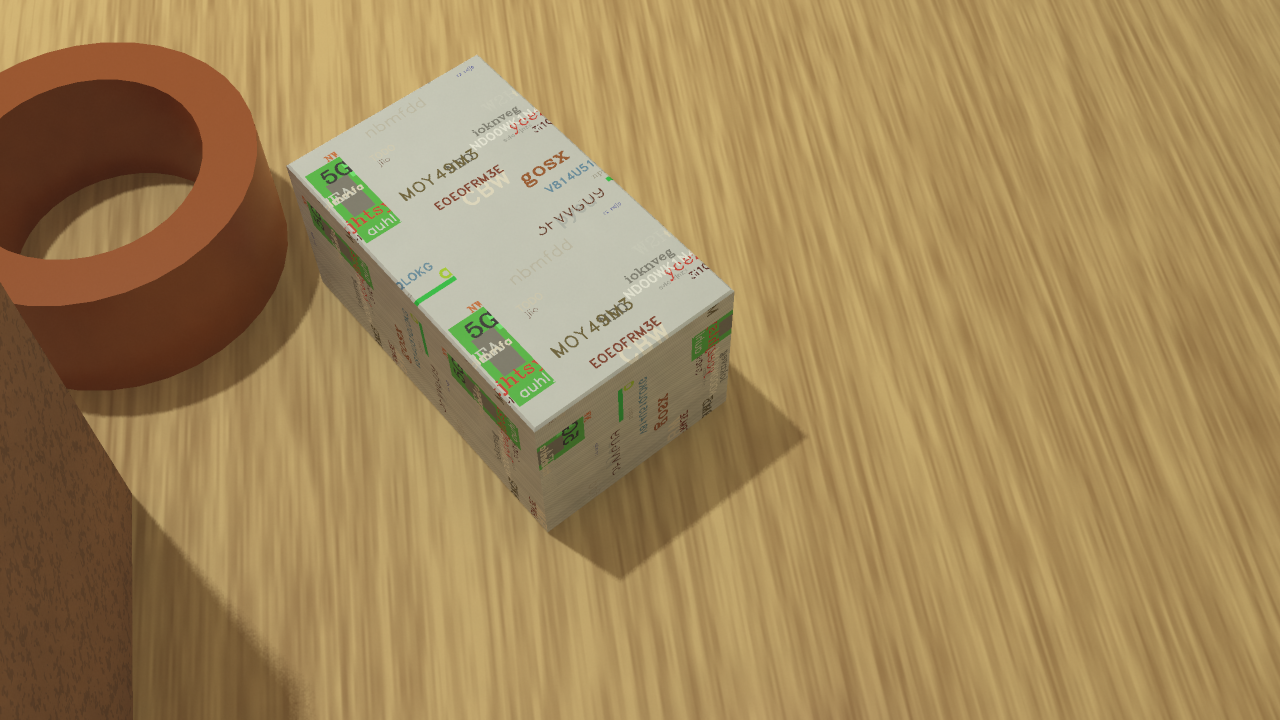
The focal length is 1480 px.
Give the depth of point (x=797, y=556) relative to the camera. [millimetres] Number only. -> 450
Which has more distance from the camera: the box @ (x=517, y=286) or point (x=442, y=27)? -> point (x=442, y=27)
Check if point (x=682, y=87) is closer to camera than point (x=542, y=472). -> No.
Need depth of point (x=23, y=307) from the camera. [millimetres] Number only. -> 446
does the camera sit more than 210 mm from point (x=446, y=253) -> Yes.
